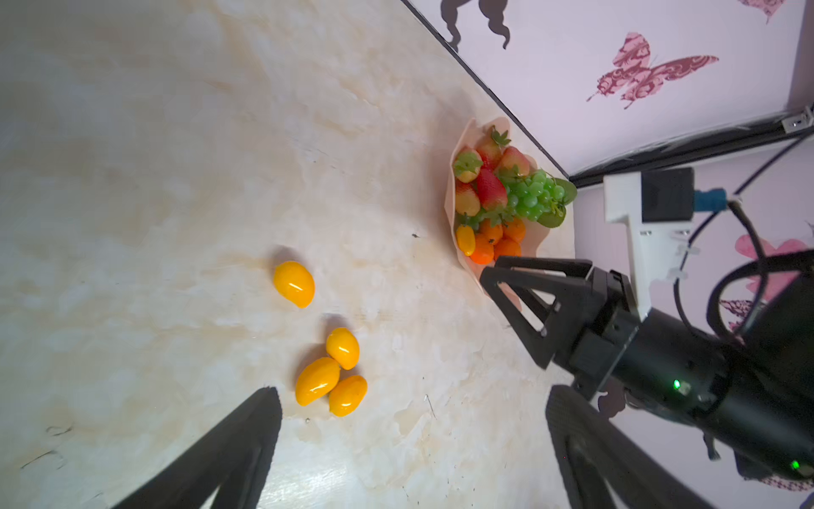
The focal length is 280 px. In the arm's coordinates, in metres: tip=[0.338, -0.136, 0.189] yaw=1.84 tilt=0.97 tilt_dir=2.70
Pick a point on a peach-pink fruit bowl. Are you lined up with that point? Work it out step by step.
Peach-pink fruit bowl: at (452, 206)
Going straight down, the gripper lands at: (256, 351)
Error right in the picture: about 0.182 m
Error up in the picture: about 0.138 m
Picture right, in the arm's axes = (cos(yaw), sin(yaw)) = (cos(1.84), sin(1.84)) = (-0.266, 0.964)
Picture up, in the arm's axes = (-sin(yaw), cos(yaw)) = (-0.964, -0.266)
Move = error right * picture right + error up * picture up = 0.182 * (-0.266, 0.964) + 0.138 * (-0.964, -0.266) = (-0.181, 0.139) m
New position = tip + move = (0.338, -0.136) + (-0.181, 0.139) = (0.157, 0.003) m
Distance to move = sqrt((-0.181)^2 + 0.139^2) = 0.228 m
Lined up (within 0.02 m)? 0.228 >= 0.02, so no
